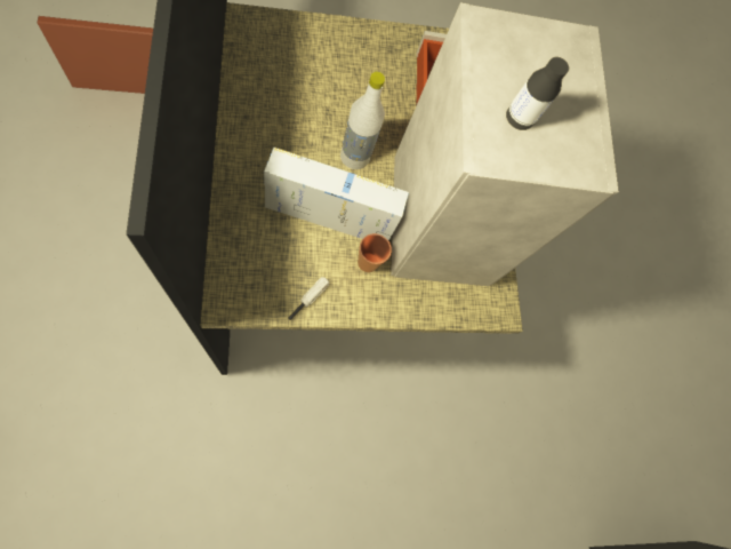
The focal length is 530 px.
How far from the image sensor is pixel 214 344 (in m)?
1.40

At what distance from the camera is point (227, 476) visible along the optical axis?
1746 millimetres

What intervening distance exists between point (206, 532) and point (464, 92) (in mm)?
1556

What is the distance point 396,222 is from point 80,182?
1.43 metres

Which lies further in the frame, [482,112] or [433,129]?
[433,129]

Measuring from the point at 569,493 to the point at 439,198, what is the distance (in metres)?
1.51

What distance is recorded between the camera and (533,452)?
1.94 metres

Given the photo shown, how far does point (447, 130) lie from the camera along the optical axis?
88.7 cm

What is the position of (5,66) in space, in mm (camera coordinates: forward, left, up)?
(2062, 1415, 814)

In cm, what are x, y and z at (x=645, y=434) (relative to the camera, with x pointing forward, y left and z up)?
(204.1, -109.0, -61.9)

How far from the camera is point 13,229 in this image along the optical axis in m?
1.88

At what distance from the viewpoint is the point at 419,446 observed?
1.88 m

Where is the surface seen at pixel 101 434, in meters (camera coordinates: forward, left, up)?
(1.721, 0.866, -0.522)

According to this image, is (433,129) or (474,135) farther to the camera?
(433,129)

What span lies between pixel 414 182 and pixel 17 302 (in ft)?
4.92

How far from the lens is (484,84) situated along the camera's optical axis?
0.84 meters

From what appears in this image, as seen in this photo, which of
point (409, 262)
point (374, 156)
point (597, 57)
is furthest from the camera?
point (374, 156)

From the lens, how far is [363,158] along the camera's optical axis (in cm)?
127.3

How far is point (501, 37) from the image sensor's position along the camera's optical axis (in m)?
0.87

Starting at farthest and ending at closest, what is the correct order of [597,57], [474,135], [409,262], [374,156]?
[374,156]
[409,262]
[597,57]
[474,135]

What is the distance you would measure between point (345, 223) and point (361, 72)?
474 millimetres

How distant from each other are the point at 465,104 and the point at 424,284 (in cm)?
52.4
